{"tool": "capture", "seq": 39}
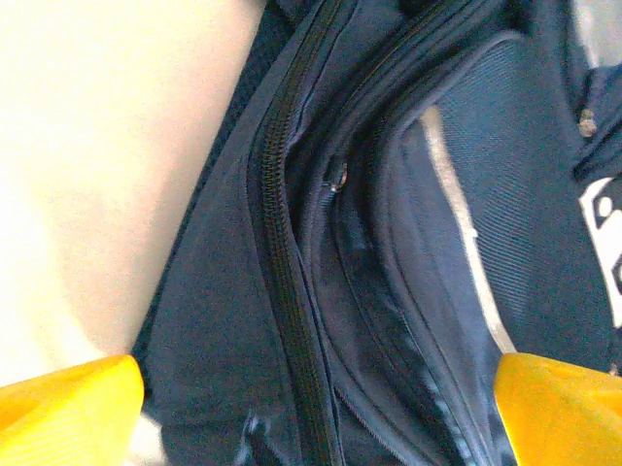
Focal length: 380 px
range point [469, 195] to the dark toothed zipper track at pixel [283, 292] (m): 0.10
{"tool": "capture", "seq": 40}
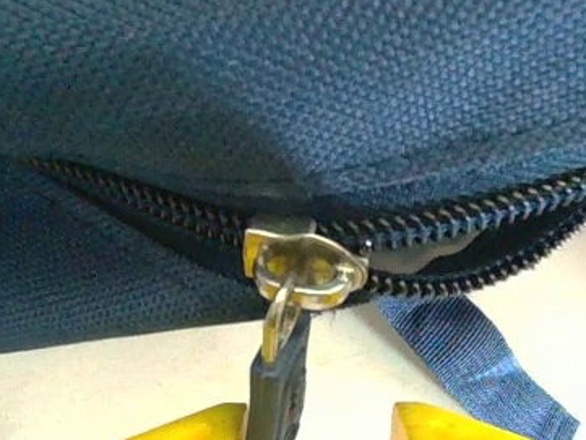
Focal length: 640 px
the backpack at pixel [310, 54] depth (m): 0.07
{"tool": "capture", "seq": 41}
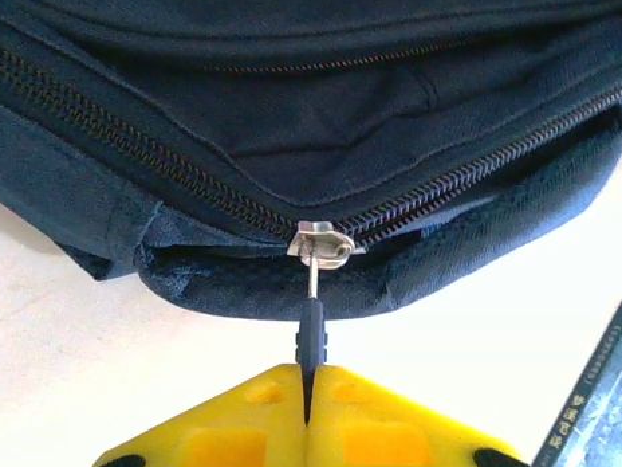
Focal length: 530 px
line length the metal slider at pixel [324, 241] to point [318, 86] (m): 0.07
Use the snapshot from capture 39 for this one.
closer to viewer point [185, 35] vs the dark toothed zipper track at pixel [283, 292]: dark toothed zipper track at pixel [283, 292]
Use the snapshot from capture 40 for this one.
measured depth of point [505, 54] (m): 0.08
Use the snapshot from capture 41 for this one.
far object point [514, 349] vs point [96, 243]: point [514, 349]
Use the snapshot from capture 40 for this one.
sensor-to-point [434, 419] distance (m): 0.08
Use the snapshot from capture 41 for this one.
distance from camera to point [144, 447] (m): 0.07
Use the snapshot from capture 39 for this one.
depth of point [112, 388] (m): 0.08
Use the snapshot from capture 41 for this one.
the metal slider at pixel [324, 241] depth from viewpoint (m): 0.11
